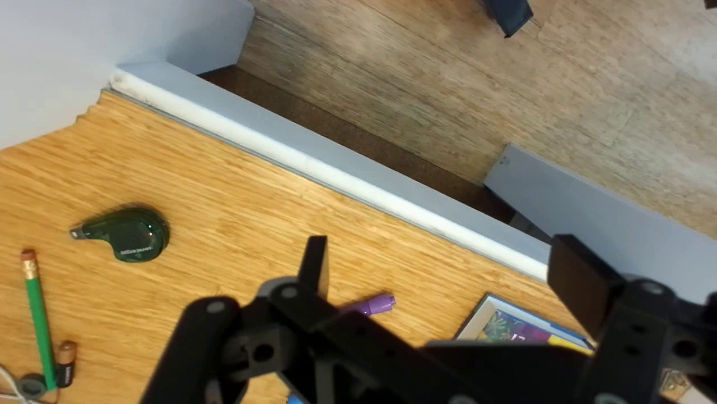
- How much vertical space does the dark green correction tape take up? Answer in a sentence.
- It's 2.3 centimetres tall.
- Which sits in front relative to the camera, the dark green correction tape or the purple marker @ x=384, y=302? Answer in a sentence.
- The nearer one is the dark green correction tape.
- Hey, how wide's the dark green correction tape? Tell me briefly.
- Looks like 4.7 centimetres.
